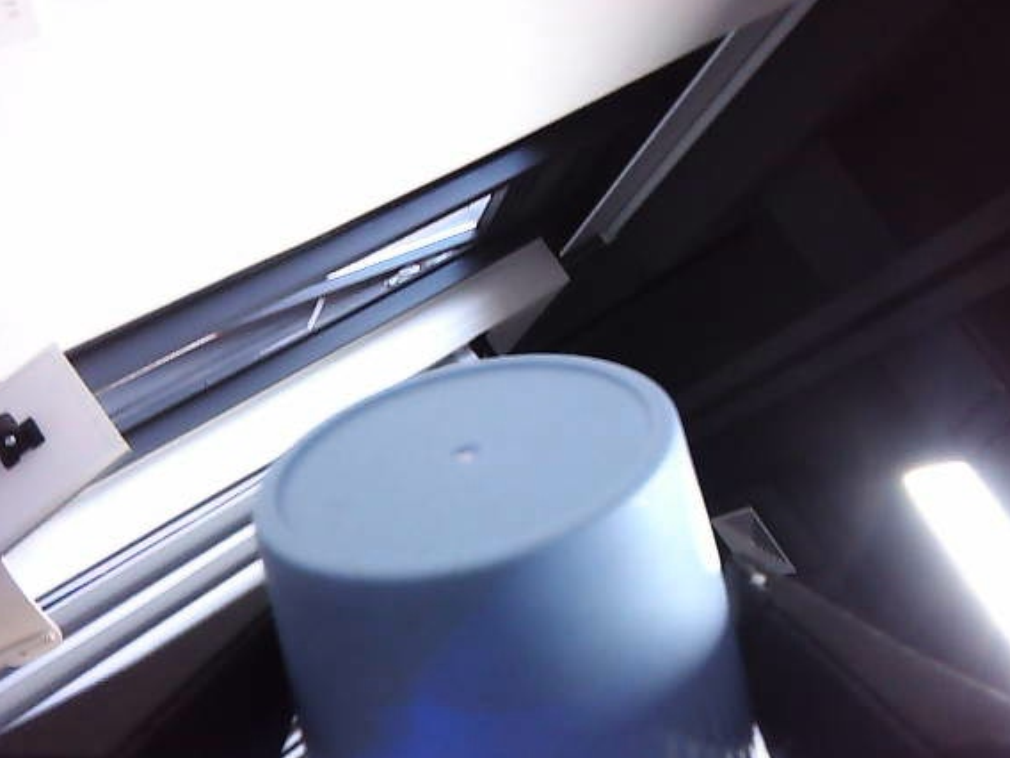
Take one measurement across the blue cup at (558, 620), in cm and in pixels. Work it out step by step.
Actual size ≈ 5.7 cm
Edges: (292, 684), (726, 581)
Apparent size = √((726 − 292)² + (684 − 581)²) = 446 px
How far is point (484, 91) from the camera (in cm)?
149.0
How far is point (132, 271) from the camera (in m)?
1.260
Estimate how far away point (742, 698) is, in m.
0.107
